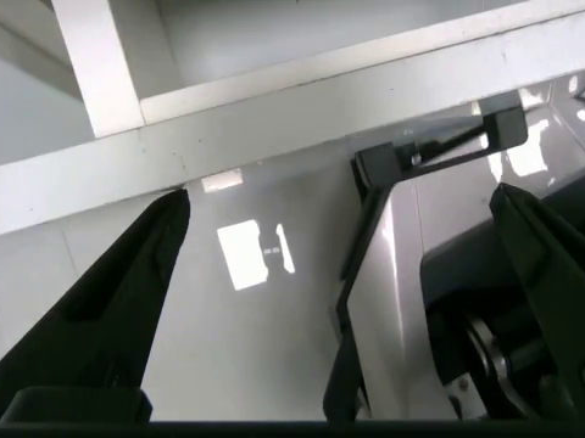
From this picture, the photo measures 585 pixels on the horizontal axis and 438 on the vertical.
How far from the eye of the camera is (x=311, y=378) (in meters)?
0.632

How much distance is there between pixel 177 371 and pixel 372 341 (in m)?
0.317

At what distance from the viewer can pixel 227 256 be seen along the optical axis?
0.597m

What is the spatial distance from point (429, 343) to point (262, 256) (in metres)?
0.264

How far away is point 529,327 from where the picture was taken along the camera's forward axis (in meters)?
0.501

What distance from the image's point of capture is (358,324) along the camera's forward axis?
1.564 ft

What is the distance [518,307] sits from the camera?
0.507 m

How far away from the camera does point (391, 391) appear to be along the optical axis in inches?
18.38

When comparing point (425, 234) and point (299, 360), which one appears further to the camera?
point (299, 360)

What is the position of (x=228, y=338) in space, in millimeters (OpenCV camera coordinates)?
(-96, 183, 613)

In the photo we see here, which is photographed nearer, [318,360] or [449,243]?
[449,243]

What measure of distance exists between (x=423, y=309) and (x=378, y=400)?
0.440ft

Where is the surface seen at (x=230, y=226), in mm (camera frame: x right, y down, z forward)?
(-89, 12, 591)

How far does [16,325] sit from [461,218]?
2.060ft

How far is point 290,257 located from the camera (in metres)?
0.603

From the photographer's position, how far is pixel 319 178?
0.592 m

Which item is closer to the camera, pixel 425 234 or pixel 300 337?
pixel 425 234
